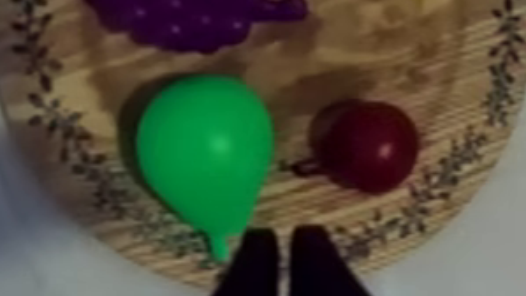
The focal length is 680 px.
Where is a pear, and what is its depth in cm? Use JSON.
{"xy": [204, 150], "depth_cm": 33.0}
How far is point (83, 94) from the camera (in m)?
0.36
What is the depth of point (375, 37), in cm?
40.4
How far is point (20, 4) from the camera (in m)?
0.34
